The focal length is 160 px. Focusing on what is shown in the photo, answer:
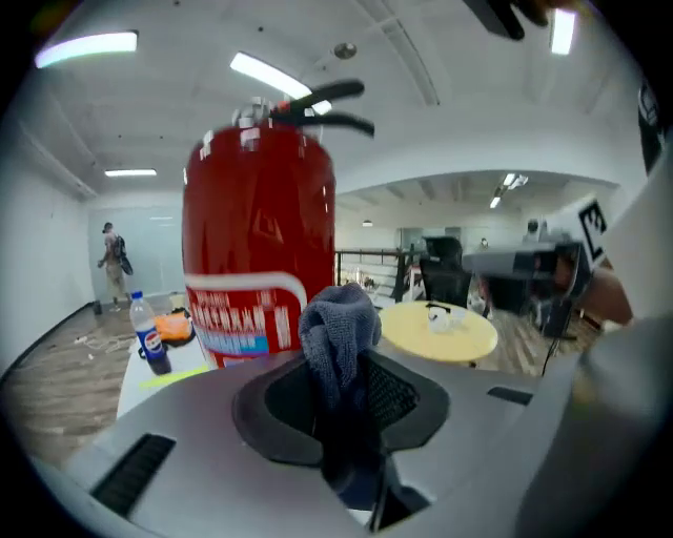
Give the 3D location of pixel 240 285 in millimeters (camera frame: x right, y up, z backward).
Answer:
(-51, -9, -76)

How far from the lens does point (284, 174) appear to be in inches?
3.18

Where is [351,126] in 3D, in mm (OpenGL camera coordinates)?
(13, 126, -113)

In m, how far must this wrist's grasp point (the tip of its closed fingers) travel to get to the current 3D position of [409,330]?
0.67

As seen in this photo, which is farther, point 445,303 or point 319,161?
point 445,303

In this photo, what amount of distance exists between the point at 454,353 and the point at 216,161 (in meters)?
0.73

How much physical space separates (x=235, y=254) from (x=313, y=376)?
0.08 meters

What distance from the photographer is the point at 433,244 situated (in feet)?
3.43

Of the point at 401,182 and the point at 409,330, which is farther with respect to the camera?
the point at 401,182

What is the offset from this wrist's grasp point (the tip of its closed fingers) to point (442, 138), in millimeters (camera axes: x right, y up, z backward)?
(1529, 1981, -1575)

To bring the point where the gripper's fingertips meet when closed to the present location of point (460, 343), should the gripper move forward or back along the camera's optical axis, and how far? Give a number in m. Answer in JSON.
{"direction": "forward", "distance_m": 0.401}

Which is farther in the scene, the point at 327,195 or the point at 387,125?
the point at 387,125

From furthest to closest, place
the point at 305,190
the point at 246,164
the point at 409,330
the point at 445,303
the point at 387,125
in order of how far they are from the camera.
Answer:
1. the point at 387,125
2. the point at 445,303
3. the point at 409,330
4. the point at 305,190
5. the point at 246,164

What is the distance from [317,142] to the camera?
9.5cm

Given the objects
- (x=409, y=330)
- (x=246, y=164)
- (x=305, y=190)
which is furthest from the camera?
(x=409, y=330)

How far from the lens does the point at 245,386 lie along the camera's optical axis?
1.99 inches

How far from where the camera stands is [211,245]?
2.76 inches

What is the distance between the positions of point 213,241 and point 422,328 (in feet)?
2.63

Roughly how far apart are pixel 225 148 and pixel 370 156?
3.13m

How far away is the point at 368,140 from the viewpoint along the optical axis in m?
2.37

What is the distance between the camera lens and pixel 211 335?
0.08 metres

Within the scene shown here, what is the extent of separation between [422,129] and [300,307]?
307.2 cm

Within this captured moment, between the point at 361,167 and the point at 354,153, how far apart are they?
1.079 feet

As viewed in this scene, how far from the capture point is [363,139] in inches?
95.31

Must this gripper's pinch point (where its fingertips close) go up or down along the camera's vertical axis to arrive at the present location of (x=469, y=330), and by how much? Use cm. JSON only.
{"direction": "down", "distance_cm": 23.3}

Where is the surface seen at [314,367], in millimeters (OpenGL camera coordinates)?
(-12, -53, -78)

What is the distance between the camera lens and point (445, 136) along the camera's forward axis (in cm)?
164.8
